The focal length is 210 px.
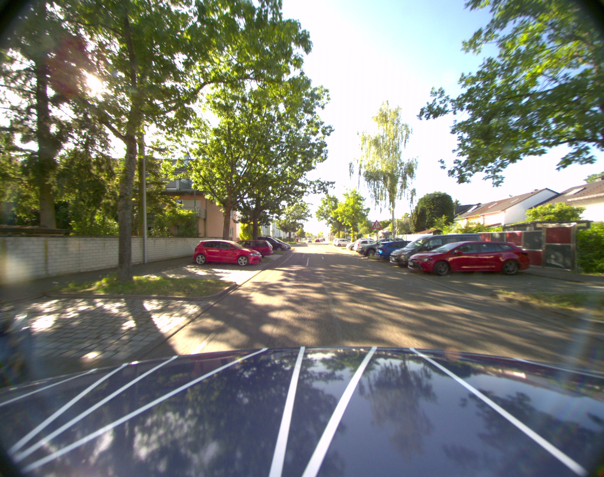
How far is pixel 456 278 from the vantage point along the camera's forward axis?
30.6 ft

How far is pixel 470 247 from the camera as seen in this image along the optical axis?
917 centimetres

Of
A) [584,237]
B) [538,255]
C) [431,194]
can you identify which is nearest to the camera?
[584,237]

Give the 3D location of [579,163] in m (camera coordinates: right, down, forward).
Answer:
(6.93, -1.92, 5.31)

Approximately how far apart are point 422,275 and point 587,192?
33064 millimetres

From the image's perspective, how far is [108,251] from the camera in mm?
9379

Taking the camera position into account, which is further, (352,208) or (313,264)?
(352,208)

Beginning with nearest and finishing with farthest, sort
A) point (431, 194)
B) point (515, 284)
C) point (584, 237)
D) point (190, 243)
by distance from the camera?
point (515, 284), point (584, 237), point (190, 243), point (431, 194)

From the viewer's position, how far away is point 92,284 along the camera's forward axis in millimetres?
7152

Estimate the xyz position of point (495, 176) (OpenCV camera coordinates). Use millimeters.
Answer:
(5328, -1772, 5869)

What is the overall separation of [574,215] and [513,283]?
23438 millimetres

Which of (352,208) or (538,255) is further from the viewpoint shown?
(352,208)

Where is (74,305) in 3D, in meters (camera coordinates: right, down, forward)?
(-5.78, 1.62, 5.36)

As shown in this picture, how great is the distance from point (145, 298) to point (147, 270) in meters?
5.51

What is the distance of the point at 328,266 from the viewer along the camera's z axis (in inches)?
509

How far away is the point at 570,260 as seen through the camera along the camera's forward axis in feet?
30.0

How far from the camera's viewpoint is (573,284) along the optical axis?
7.37 metres

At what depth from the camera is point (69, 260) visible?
307 inches

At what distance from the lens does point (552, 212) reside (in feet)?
66.5

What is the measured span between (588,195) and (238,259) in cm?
3828

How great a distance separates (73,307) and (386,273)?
37.1 ft

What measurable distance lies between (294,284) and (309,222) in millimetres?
58513

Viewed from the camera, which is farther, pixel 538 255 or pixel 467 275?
pixel 538 255
